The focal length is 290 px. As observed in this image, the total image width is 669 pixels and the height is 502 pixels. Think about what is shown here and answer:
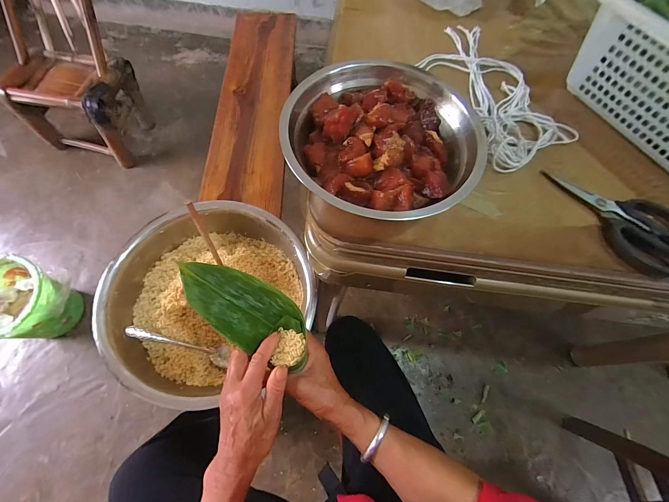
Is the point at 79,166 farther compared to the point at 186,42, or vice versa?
the point at 186,42

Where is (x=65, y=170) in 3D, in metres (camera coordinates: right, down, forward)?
(-1.126, -0.339, 1.223)

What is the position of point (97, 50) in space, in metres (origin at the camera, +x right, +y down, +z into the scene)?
(-0.849, -0.719, 1.047)

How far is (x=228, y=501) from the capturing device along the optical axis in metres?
0.29

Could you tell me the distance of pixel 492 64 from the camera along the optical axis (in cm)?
45.6

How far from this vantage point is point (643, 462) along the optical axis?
2.318 feet

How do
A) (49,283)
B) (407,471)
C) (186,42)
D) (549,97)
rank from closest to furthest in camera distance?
(407,471), (549,97), (49,283), (186,42)

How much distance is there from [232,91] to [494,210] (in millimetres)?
744

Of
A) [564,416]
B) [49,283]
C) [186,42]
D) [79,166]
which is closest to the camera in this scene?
[49,283]

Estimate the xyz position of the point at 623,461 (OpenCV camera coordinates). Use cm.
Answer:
(75.2, 54.8, 76.0)

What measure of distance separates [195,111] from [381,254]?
1.45 metres

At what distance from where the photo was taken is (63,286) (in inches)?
35.21

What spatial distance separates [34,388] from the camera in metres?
0.92

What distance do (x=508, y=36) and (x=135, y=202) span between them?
4.266 ft

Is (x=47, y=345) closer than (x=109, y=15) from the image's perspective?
Yes

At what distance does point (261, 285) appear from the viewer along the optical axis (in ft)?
1.23

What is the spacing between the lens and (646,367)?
102.6 cm

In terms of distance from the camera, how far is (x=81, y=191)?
119.6 cm

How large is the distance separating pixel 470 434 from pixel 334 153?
1027 millimetres

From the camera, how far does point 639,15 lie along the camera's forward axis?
1.074 ft

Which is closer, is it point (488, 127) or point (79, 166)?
point (488, 127)

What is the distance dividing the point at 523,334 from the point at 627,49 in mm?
906

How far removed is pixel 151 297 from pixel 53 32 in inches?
51.60
